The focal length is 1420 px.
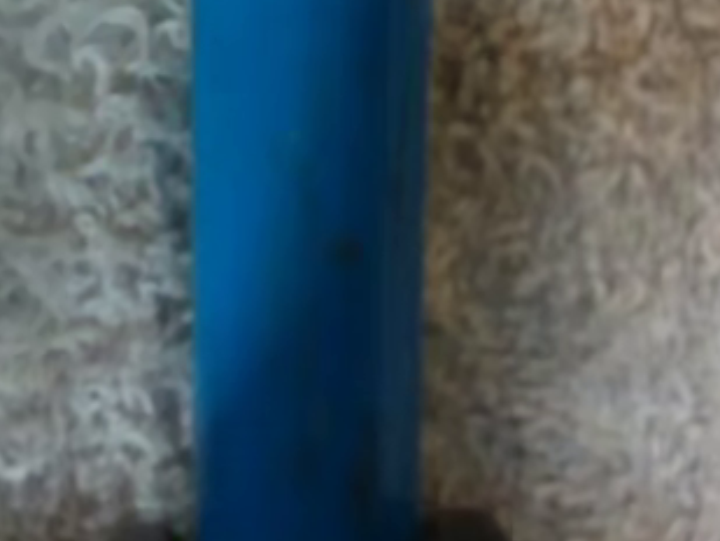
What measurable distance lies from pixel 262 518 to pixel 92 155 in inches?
1.58

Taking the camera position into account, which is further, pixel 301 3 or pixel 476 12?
pixel 476 12

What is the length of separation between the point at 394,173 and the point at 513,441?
0.126 feet

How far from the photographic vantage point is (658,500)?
11.9cm

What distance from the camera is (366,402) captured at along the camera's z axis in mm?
90

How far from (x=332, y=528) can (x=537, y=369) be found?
3.2cm

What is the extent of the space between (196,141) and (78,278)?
0.035 meters

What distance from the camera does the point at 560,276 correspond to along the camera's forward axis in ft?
0.379

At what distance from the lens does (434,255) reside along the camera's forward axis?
0.116m

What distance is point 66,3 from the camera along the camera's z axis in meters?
0.115

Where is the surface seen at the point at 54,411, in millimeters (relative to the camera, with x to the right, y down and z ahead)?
(-27, 12, 124)

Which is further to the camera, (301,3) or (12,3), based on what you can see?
(12,3)

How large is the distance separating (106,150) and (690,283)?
0.048 metres

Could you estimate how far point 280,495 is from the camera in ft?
0.297

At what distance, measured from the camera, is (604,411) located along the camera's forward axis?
0.118m

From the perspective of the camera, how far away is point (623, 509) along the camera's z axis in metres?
0.120

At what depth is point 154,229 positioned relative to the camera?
119mm

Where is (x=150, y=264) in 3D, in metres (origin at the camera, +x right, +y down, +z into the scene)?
(-0.018, 0.000, 0.120)

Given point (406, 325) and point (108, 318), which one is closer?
point (406, 325)

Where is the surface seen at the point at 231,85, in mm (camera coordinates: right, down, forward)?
(-8, -11, 86)
